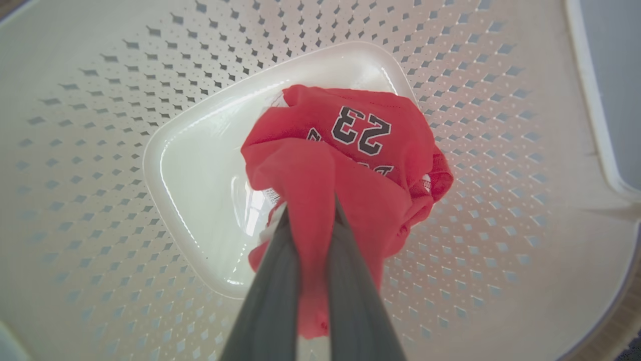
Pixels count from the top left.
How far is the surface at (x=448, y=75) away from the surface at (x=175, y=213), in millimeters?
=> 260 millimetres.
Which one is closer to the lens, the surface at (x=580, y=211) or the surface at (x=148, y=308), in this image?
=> The surface at (x=580, y=211).
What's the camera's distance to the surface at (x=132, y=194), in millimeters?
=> 189 millimetres.
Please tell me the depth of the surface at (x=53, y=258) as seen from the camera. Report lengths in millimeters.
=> 126 millimetres.
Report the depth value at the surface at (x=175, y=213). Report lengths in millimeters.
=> 226 millimetres.
